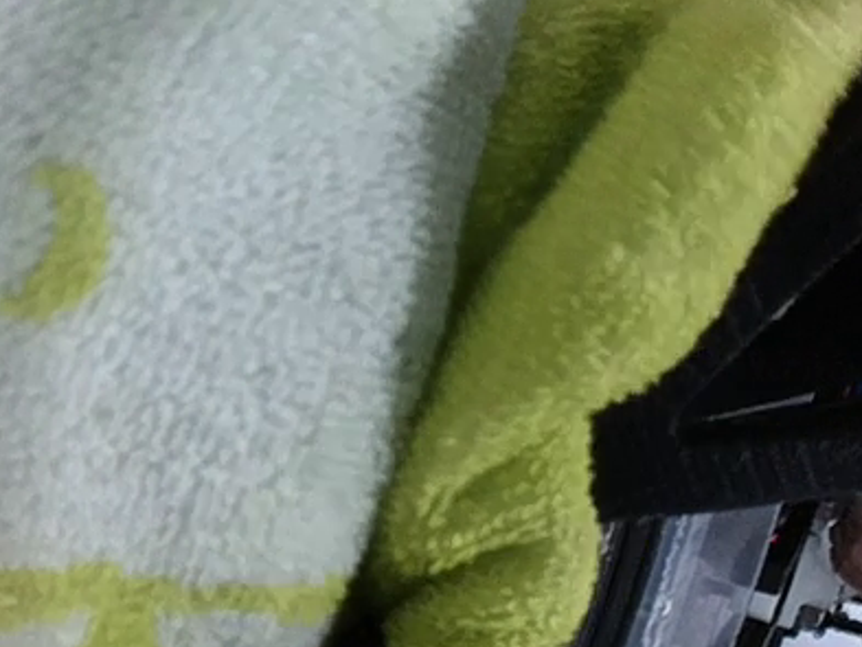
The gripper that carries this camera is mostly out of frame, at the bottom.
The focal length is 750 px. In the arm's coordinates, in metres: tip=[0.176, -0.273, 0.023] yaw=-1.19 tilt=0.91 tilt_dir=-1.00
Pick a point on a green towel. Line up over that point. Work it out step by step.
Green towel: at (661, 119)
Where the gripper would land: (388, 620)
Gap right in the image ≈ 0.009 m
Gap up in the image ≈ 0.069 m
Image right, in the arm's axes = (cos(yaw), sin(yaw)) = (cos(-1.19), sin(-1.19)) = (0.372, -0.928)
Image up, in the arm's axes = (-sin(yaw), cos(yaw)) = (0.928, 0.372)
Move = gap right * image right + gap up * image up = 0.009 * (0.372, -0.928) + 0.069 * (0.928, 0.372) = (0.067, 0.017) m
Target = tip + move = (0.176, -0.273) + (0.067, 0.017) = (0.243, -0.256) m
Length of the move = sqrt(0.067^2 + 0.017^2) = 0.069 m
Already lined up (within 0.02 m)? 0.069 >= 0.02, so no
